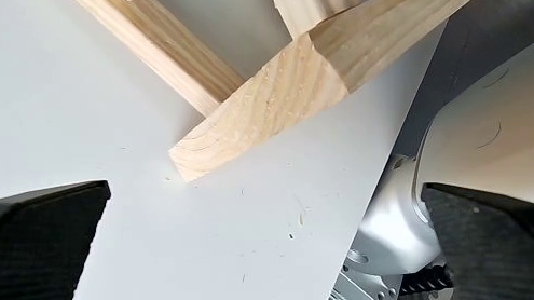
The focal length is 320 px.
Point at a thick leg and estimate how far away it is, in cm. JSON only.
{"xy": [330, 60], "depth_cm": 10.3}
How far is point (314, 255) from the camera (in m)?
0.242
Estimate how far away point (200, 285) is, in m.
0.196
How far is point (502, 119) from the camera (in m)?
0.207
